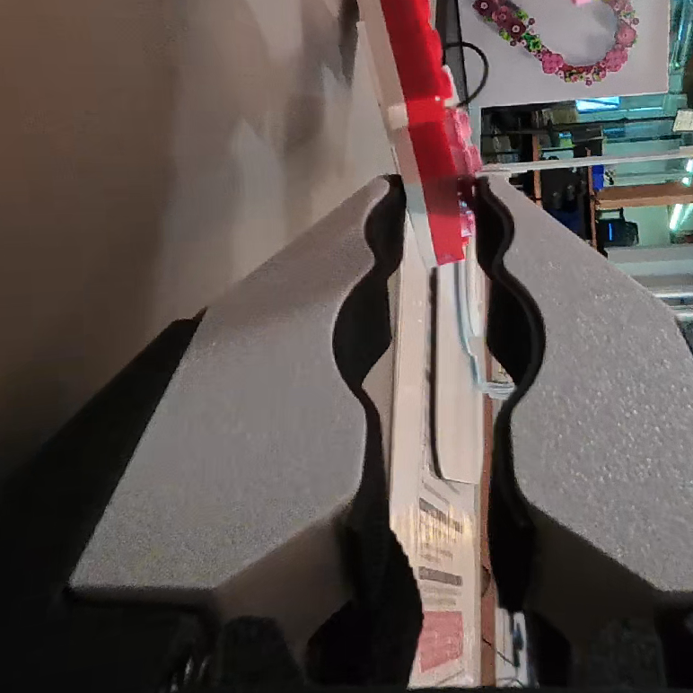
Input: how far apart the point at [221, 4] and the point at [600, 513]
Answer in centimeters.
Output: approx 12.7 cm
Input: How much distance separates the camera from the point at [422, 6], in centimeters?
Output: Estimated at 11.7 cm.
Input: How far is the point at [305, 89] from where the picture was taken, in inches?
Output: 7.6 in or so.
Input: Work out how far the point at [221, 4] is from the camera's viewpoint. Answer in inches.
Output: Roughly 5.8 in from the viewpoint.
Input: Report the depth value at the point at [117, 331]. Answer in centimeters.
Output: Roughly 11.7 cm.
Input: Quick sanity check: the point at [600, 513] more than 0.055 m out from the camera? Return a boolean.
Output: true
